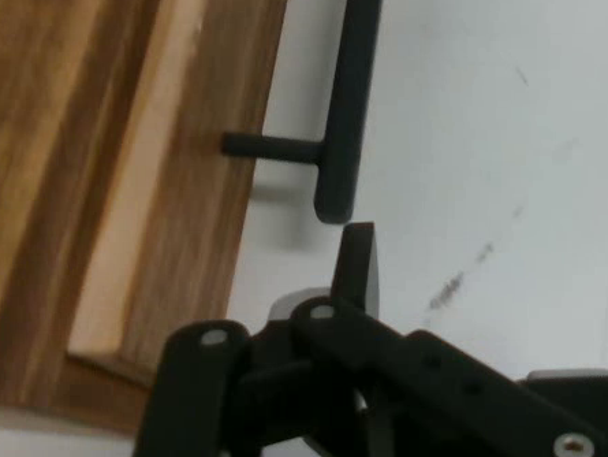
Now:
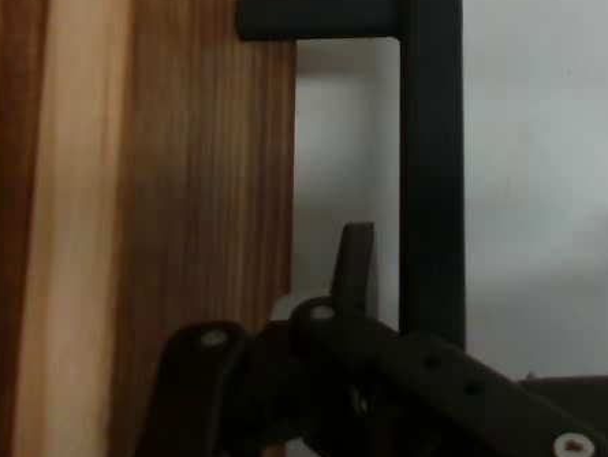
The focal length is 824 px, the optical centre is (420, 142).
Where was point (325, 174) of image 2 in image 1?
[303, 30]
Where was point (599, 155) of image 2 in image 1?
[466, 36]
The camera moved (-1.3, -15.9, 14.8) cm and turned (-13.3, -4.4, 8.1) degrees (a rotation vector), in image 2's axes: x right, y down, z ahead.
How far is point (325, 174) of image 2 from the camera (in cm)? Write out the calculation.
In image 1: (303, 30)
Lens distortion: small
Without the rotation = (303, 30) rotated by (13.3, 4.4, -8.1) degrees = (333, -158)
Disparity in y = -158 - 174 = -332 px
Pixels from centre = -158 - 142 = -300 px
Depth = (focal length · move down - pixels from centre · move ahead) / disparity = (824 · (-15.9) - (-300) · 14.8) / (-332) = (-13101.6 - (-4440)) / (-332) = -8661.6 / (-332) = 26.1 cm
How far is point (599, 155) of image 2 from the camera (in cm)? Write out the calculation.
In image 1: (466, 36)
Lens distortion: small
Without the rotation = (466, 36) rotated by (13.3, 4.4, -8.1) degrees = (504, -180)
Disparity in y = -180 - 155 = -335 px
Pixels from centre = -180 - 142 = -322 px
Depth = (focal length · move down - pixels from centre · move ahead) / disparity = (824 · (-15.9) - (-322) · 14.8) / (-335) = (-13101.6 - (-4765.6)) / (-335) = -8336 / (-335) = 24.9 cm
